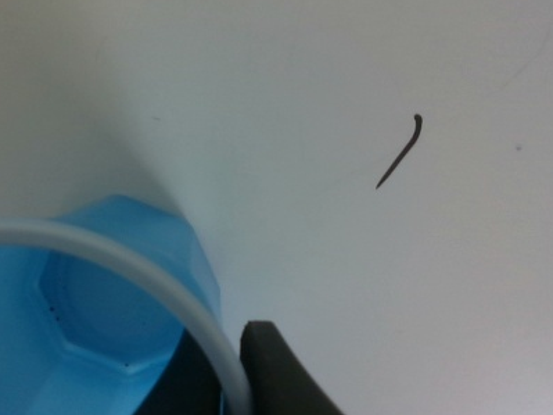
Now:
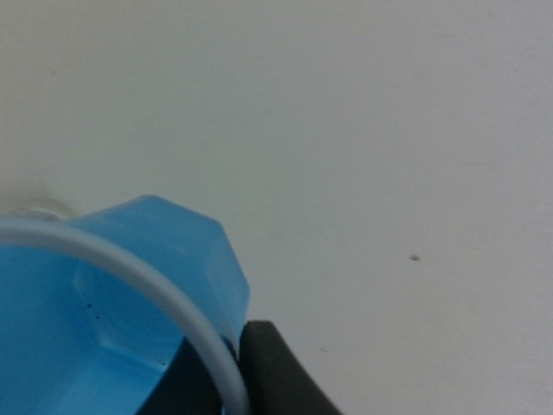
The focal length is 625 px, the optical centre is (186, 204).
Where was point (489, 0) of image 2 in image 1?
out of view
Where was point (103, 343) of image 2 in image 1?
moved
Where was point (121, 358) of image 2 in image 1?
moved
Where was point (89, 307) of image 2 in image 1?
moved
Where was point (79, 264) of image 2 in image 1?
moved
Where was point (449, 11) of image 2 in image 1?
out of view
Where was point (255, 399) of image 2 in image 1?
on the gripper
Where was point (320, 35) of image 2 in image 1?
out of view
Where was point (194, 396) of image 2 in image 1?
on the gripper
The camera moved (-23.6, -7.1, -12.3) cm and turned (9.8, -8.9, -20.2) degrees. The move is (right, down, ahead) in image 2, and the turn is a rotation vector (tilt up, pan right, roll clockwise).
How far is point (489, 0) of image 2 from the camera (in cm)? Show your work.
Same point in image 1: out of view, so can't triangulate
Depth by eye ≈ 30.8 cm
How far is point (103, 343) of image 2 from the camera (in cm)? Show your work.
Same point in image 1: it moved, so can't triangulate
Depth by eye ≈ 17.6 cm
